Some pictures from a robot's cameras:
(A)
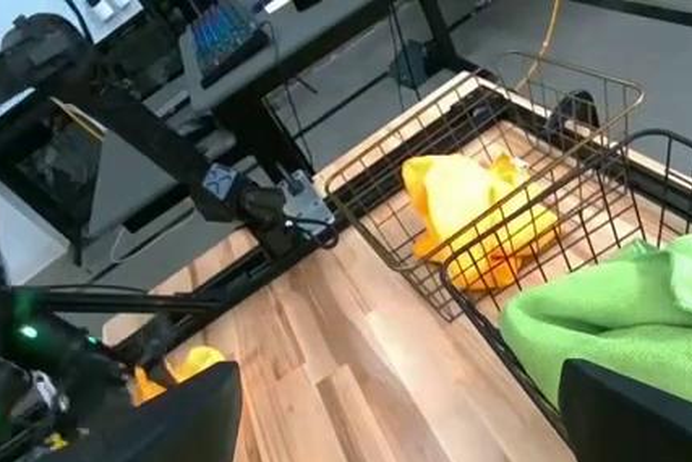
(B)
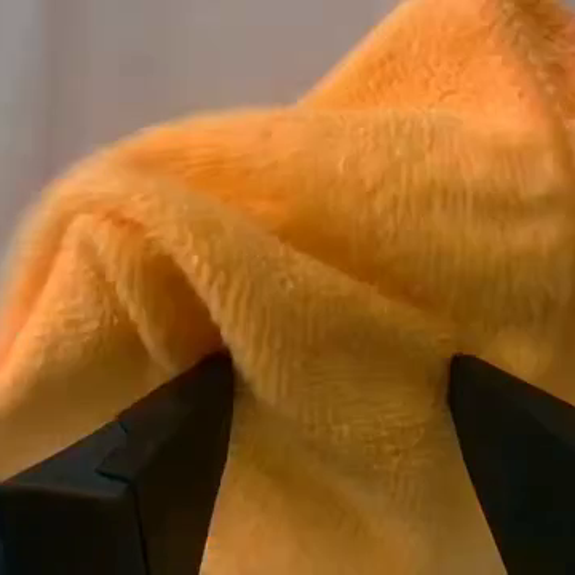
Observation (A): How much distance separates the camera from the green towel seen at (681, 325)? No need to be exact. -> approx. 0.32 m
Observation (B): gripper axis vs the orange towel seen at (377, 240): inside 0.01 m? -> no
